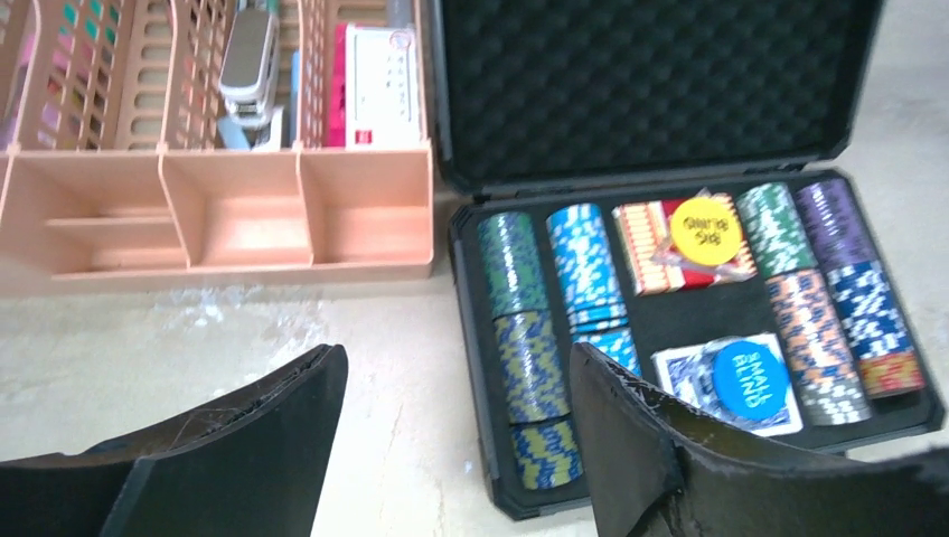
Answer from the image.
1. Sideways distance, fingertips to the yellow BIG BLIND button? Use cm. No need to be exact. Number only. Positive means right.
16
2. How far apart are the jaw tips and the case at 621,101? Use cm. No need to be exact. Number only.
28
3. Looking at this photo, what's the depth of the yellow BIG BLIND button? Use cm. No need to be exact. Number only.
33
